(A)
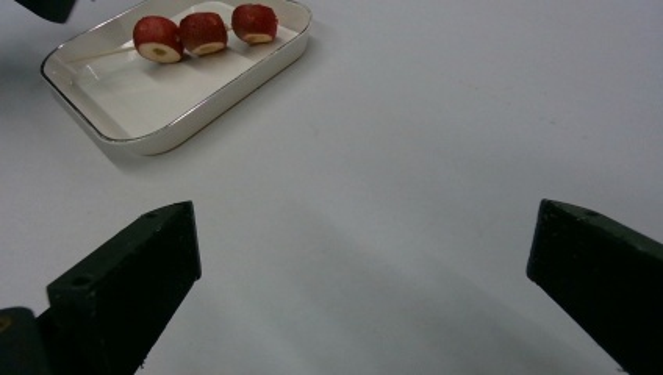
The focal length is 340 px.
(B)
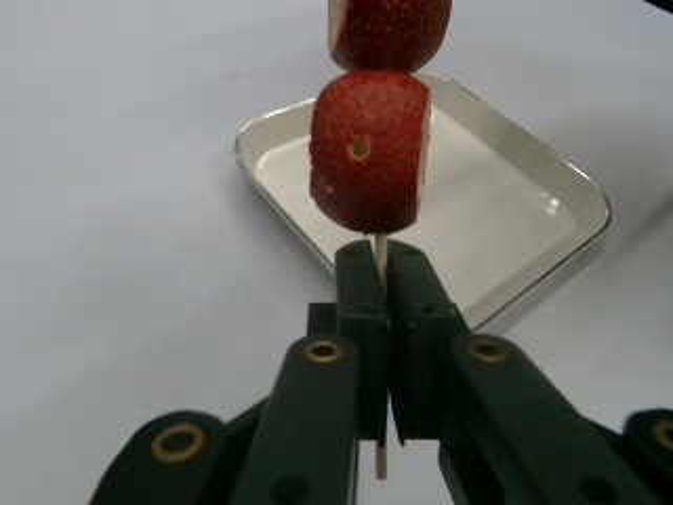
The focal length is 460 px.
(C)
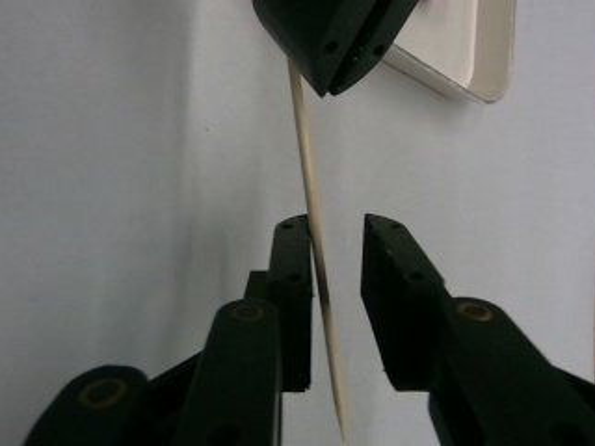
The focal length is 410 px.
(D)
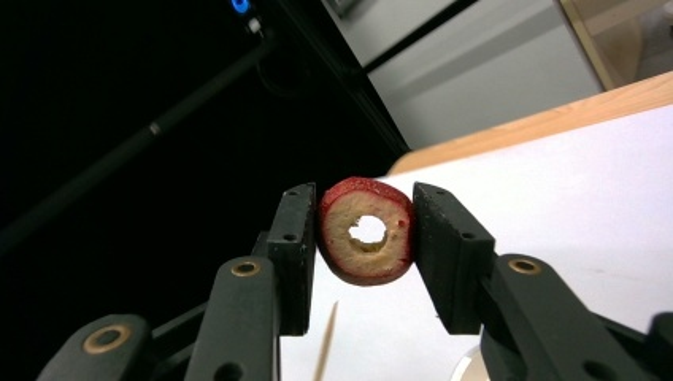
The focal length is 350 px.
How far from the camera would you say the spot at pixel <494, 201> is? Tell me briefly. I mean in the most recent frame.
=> The depth of the spot at pixel <494, 201> is 340 mm.
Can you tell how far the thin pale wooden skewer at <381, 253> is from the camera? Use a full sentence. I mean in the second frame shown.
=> The camera is separated from the thin pale wooden skewer at <381, 253> by 96 mm.
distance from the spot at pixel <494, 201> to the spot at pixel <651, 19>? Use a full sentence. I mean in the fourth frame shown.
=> The distance from the spot at pixel <494, 201> to the spot at pixel <651, 19> is 1725 mm.
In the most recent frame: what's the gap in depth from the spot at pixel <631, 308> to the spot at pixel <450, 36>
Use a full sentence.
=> The spot at pixel <450, 36> sits deeper in the scene than the spot at pixel <631, 308>, by 1186 mm.
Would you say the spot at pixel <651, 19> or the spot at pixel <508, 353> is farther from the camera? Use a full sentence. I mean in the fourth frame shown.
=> Of the spot at pixel <651, 19> and the spot at pixel <508, 353>, the more remote from the camera is the spot at pixel <651, 19>.
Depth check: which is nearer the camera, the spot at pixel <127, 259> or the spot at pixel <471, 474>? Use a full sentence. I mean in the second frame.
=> Comparing the spot at pixel <127, 259> with the spot at pixel <471, 474>, the nearer to the camera is the spot at pixel <471, 474>.
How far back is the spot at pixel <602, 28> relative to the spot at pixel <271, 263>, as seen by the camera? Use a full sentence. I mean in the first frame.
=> The front-to-back separation from the spot at pixel <271, 263> back to the spot at pixel <602, 28> is 60 mm.
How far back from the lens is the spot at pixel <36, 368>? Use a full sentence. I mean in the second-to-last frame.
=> Seen from the camera, the spot at pixel <36, 368> lies at a depth of 92 mm.
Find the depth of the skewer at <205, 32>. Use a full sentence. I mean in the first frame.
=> Along the camera's viewing axis, the skewer at <205, 32> is 213 mm out.
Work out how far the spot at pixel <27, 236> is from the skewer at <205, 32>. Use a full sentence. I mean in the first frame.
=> Measured point to point, the spot at pixel <27, 236> and the skewer at <205, 32> are 149 mm apart.
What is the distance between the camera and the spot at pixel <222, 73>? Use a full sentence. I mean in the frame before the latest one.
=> Seen from the camera, the spot at pixel <222, 73> lies at a depth of 122 mm.
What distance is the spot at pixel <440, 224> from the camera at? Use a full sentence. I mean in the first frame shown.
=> Seen from the camera, the spot at pixel <440, 224> lies at a depth of 141 mm.
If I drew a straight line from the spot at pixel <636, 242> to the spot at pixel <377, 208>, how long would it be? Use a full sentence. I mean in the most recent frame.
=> The spot at pixel <377, 208> lies at a distance from the spot at pixel <636, 242> of about 222 mm.
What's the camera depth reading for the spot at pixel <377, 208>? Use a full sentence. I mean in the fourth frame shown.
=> Judging by eye, the spot at pixel <377, 208> is 84 mm from the camera.
